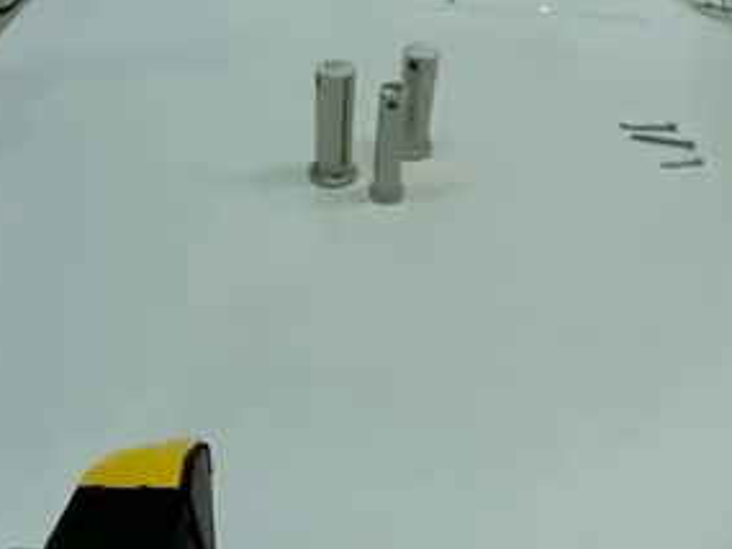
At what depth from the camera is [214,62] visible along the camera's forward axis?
0.383 metres

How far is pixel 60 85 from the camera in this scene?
1.173ft

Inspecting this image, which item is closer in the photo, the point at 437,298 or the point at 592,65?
the point at 437,298

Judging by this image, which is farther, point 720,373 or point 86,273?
point 86,273

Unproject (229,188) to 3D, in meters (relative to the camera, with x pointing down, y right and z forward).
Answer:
(-0.044, -0.075, 0.287)

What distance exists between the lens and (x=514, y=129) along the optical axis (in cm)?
33.8

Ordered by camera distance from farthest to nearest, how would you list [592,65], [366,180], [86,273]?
[592,65] > [366,180] > [86,273]

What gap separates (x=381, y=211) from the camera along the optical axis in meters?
0.279

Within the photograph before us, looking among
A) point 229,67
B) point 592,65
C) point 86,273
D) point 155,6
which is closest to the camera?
point 86,273

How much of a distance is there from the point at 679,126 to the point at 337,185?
27.4 centimetres

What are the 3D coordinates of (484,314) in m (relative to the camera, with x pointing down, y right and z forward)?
(0.018, 0.052, 0.236)

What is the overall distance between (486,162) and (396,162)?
0.072m

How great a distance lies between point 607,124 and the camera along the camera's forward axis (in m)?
0.353

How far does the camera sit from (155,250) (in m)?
0.254

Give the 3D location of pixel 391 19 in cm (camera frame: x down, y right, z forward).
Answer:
(-22.8, 1.5, 45.4)

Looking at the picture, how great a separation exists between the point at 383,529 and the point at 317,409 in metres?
0.052

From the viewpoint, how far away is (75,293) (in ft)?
0.765

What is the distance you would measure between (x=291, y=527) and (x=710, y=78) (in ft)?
1.739

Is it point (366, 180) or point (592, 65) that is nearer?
point (366, 180)

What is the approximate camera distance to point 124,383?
0.672 feet

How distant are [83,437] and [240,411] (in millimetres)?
67

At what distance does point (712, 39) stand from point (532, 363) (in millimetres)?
573

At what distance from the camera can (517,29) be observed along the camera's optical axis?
0.460 metres
